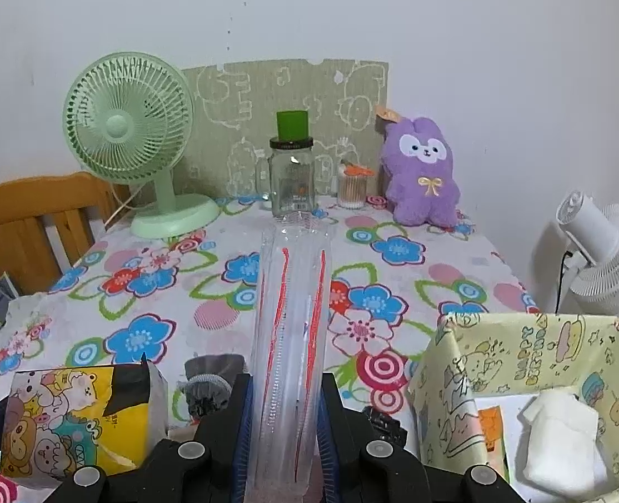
(1) What is the depth value of the purple plush at (422, 173), in inches? Format: JSON
Solution: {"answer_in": 22.5}
(2) how much deeper in the frame is the point at (196, 158) than the point at (178, 360)
Measure in inches. Format: JSON
Solution: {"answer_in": 14.6}
(3) Looking at this photo, what's the depth of the point at (291, 5), in inches? Format: JSON
Solution: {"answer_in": 21.1}
(4) What's the distance to the green fan at (130, 134) from the camera position, in inches? Format: JSON
Solution: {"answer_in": 17.0}
(5) quick q: the point at (335, 89) farther from cam than the point at (419, 435)? Format: JSON
Solution: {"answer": true}
(6) what depth is the grey roll at (211, 379) at
Measure in inches. Format: JSON
Solution: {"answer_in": 9.6}
